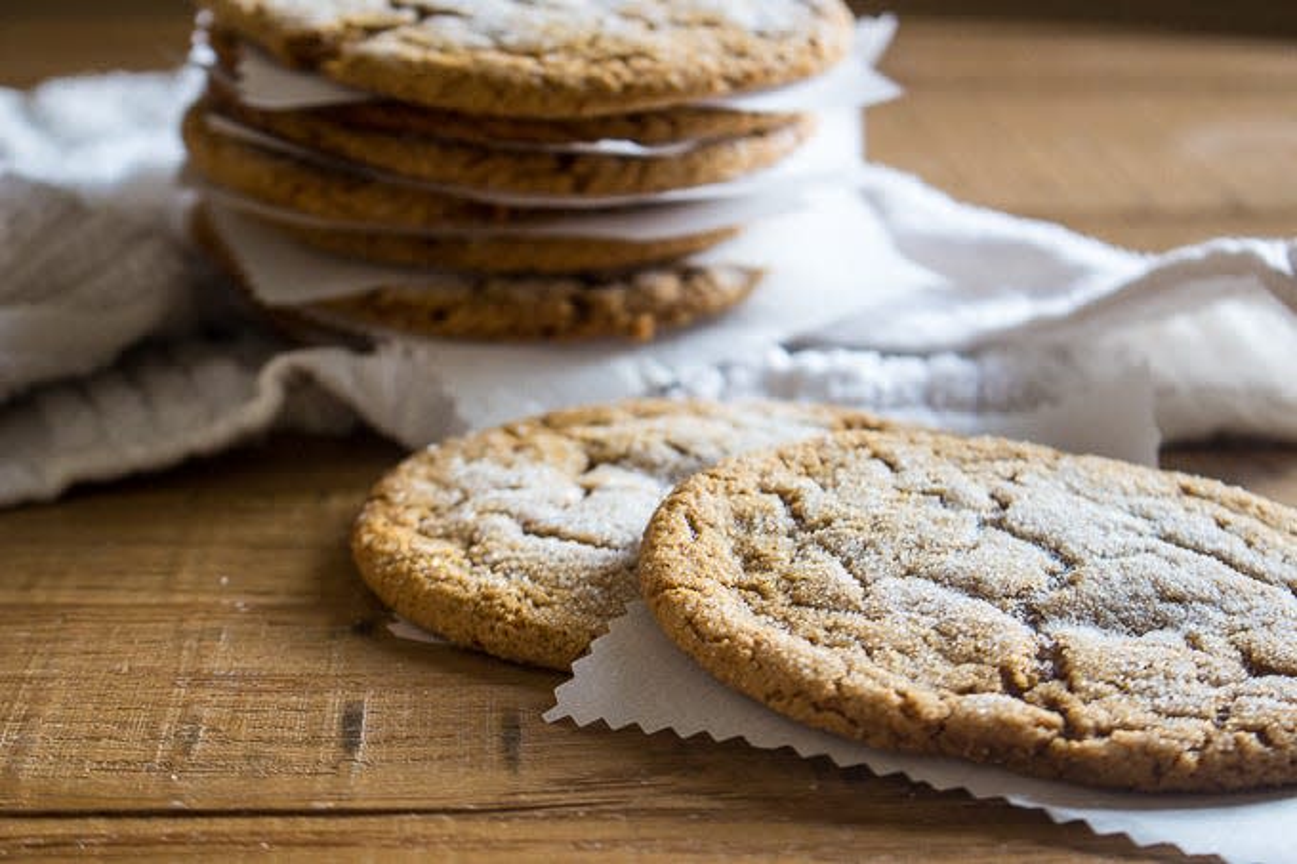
how big is the round cookie shape at column 529, row 161 lengthwise
I need it in inches. Return JSON.
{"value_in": 3.6}

Along the viewing direction, how far away is the round cookie shape at column 529, row 161 (inches)? Return JSON.
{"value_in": 17.0}

